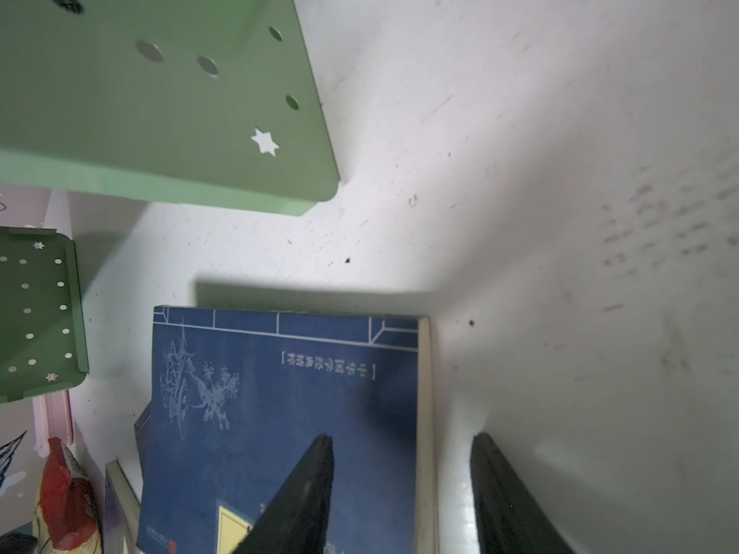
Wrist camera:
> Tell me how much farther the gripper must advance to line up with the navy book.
40mm
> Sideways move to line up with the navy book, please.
63mm left
